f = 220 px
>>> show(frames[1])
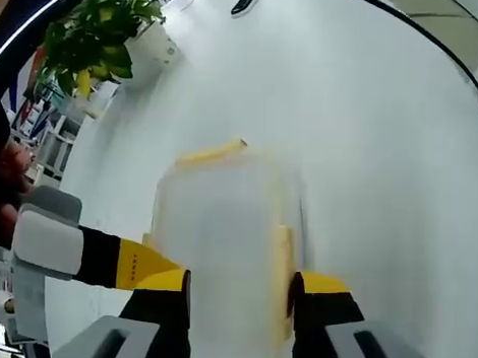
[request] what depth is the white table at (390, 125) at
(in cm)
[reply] 15.6 cm
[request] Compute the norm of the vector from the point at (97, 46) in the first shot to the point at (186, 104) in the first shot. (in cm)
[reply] 25.3 cm
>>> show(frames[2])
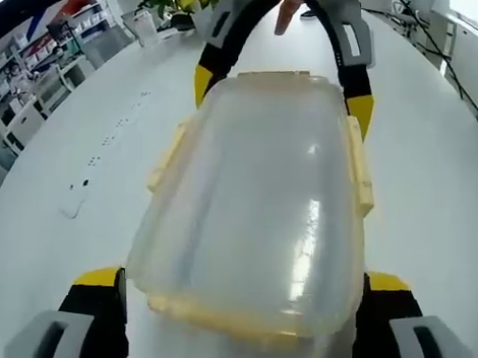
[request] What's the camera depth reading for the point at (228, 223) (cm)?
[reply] 9.2 cm
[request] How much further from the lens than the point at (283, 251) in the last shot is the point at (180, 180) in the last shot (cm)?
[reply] 2.7 cm
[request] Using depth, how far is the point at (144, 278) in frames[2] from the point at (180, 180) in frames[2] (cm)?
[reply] 5.2 cm
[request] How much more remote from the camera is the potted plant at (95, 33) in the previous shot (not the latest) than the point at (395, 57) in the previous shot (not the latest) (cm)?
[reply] 11.6 cm
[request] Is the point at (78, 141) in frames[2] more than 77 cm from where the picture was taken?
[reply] No
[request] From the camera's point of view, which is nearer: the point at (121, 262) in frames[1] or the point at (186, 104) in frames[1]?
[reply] The point at (121, 262) in frames[1]
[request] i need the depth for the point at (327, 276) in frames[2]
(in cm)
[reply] 7.3 cm
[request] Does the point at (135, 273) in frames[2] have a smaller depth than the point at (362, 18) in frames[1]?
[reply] Yes
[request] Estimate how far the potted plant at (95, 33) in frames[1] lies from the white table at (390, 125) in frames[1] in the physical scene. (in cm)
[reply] 50.8 cm
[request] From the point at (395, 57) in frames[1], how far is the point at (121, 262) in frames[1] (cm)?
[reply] 30.6 cm
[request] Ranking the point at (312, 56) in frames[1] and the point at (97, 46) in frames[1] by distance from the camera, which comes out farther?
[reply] The point at (97, 46) in frames[1]
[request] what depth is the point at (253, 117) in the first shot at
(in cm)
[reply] 24.2 cm
